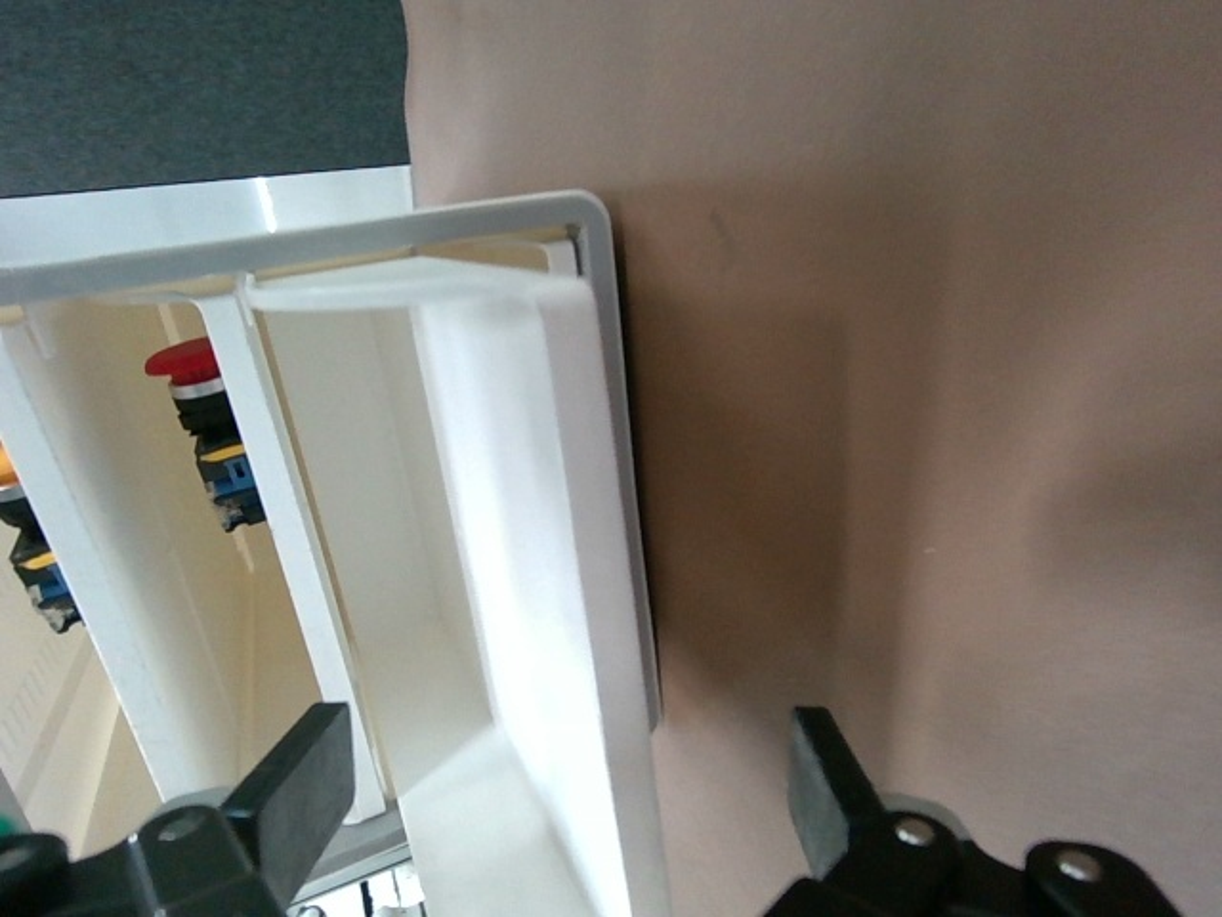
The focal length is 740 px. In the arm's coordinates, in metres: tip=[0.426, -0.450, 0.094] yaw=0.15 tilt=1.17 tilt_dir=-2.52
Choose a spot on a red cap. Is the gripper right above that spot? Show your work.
Red cap: pixel (188, 362)
Where the gripper would land: (910, 611)
Gap right in the picture ≈ -0.210 m
Gap up in the picture ≈ 0.032 m
Picture right, in the arm's axes = (cos(yaw), sin(yaw)) = (cos(0.15), sin(0.15)) = (0.989, 0.149)
Picture up, in the arm's axes = (-sin(yaw), cos(yaw)) = (-0.149, 0.989)
Move = gap right × picture right + gap up × picture up = -0.210 × (0.989, 0.149) + 0.032 × (-0.149, 0.989) = (-0.212, 0.000) m
Target = tip + move = (0.426, -0.450) + (-0.212, 0.000) = (0.214, -0.450) m
Length of the move = √((-0.212)² + 0.000²) = 0.212 m
Lined up (within 0.02 m)? 0.212 ≥ 0.02, so no
